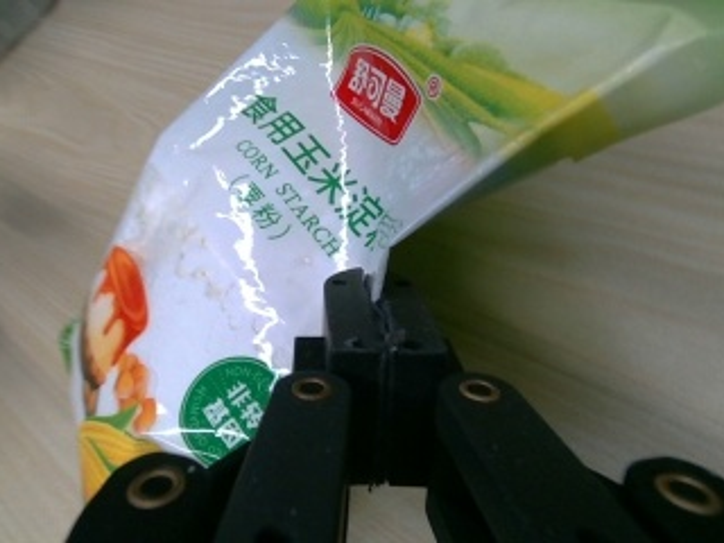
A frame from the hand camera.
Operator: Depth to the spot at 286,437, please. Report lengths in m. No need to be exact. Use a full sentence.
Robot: From the viewpoint of this photo, the spot at 286,437 is 0.06 m away.
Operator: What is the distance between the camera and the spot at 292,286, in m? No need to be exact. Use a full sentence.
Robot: In camera coordinates, the spot at 292,286 has a depth of 0.11 m.
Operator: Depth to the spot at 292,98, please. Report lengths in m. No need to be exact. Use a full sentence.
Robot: The spot at 292,98 appears at a camera distance of 0.13 m.
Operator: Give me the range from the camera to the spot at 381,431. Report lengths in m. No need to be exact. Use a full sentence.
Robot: The distance from the camera to the spot at 381,431 comes out to 0.08 m.
